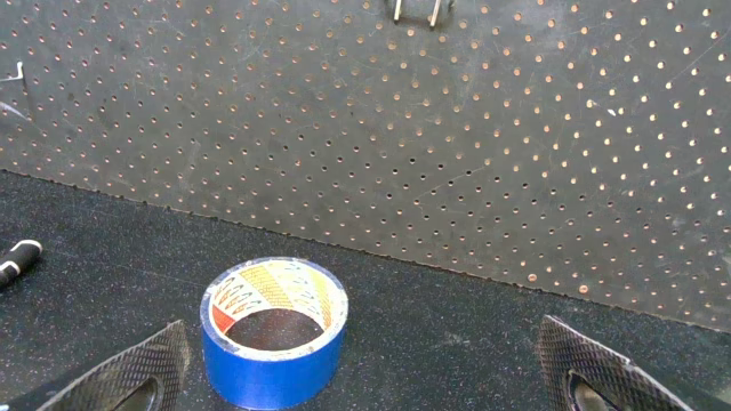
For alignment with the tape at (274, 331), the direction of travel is left.
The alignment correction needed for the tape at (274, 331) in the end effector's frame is 0.069 m to the left and 0.139 m down.
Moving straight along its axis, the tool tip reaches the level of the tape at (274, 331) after 0.128 m.
